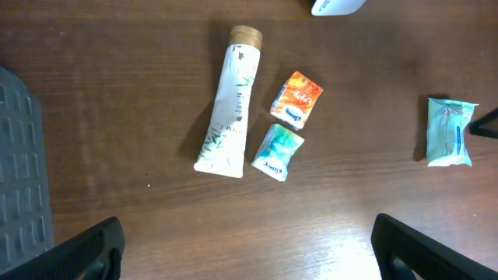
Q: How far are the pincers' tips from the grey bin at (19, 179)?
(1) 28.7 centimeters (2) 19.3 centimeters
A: 1
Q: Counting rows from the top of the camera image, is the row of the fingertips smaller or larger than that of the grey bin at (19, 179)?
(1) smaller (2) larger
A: 2
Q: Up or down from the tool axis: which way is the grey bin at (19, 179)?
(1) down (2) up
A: 1
